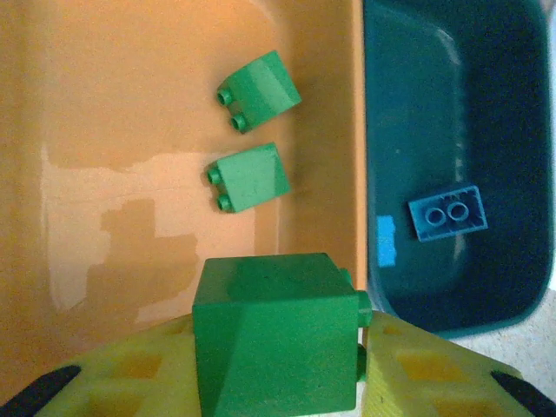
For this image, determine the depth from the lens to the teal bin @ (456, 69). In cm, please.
28.5cm from the camera.
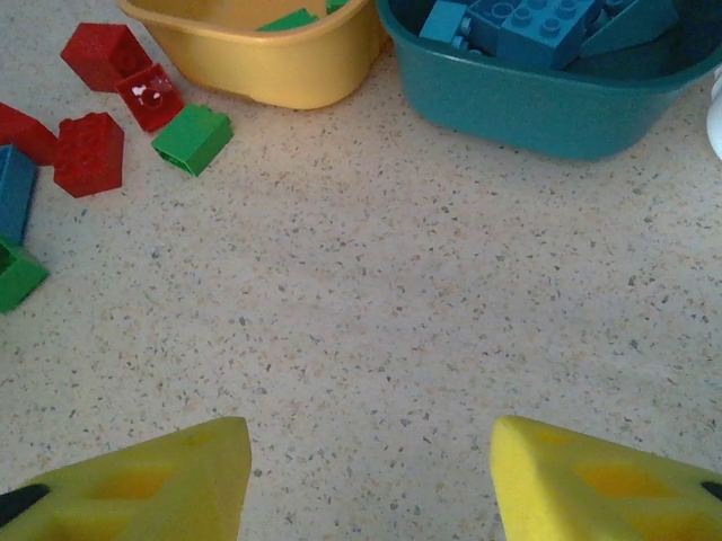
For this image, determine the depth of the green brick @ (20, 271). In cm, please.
24.2cm from the camera.
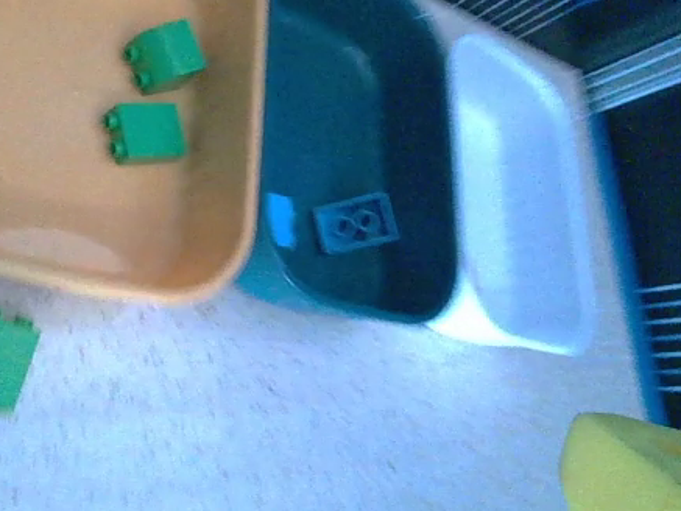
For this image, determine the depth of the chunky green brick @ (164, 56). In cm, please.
34.7cm from the camera.
